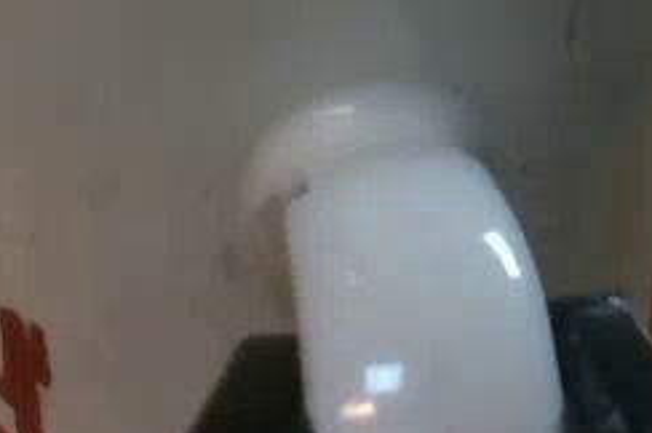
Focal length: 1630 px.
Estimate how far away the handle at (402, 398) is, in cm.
9.7
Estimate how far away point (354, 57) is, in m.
0.117
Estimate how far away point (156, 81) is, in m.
0.118
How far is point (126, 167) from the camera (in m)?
0.123
